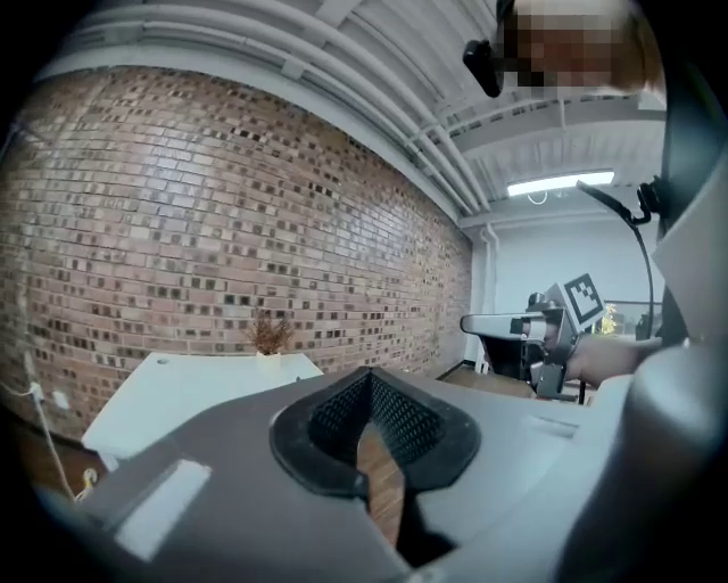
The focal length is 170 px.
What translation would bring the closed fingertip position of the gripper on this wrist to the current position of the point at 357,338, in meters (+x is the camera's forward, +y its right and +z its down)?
(1.103, -0.074, 0.317)

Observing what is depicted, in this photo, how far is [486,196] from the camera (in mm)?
2350

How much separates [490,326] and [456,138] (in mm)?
2185

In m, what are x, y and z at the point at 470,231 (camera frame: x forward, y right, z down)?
(2.589, 1.764, -0.958)

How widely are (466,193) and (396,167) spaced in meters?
1.050

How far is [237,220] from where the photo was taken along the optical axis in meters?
0.692

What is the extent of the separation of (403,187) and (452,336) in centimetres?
213.9

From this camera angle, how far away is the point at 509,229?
233.2cm

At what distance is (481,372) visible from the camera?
236.4 cm

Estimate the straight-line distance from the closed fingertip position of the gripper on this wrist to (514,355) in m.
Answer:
0.217

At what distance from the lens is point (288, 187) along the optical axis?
2.772ft

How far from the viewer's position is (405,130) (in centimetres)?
114.4

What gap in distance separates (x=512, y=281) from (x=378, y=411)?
10.444 ft

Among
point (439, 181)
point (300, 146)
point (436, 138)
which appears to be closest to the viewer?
point (300, 146)

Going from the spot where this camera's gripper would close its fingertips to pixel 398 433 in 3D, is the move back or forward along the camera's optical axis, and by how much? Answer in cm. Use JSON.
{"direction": "back", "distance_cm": 3.7}

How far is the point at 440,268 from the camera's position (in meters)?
2.033

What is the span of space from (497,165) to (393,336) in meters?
2.549

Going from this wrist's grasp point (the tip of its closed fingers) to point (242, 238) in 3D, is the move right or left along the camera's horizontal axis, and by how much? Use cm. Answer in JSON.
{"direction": "left", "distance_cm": 61.7}

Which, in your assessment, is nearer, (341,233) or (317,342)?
(317,342)

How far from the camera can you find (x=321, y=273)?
1016 mm

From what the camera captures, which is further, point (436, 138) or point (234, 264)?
point (436, 138)

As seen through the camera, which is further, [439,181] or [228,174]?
[439,181]

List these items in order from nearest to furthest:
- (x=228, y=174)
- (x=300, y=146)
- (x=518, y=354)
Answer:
1. (x=518, y=354)
2. (x=228, y=174)
3. (x=300, y=146)

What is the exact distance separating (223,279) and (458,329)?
296.7cm

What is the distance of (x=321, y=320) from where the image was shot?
102.2 cm

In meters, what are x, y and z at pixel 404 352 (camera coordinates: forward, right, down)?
(1.592, 0.366, 0.631)

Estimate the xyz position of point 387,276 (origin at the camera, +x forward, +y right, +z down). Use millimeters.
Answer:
(1395, 168, -97)
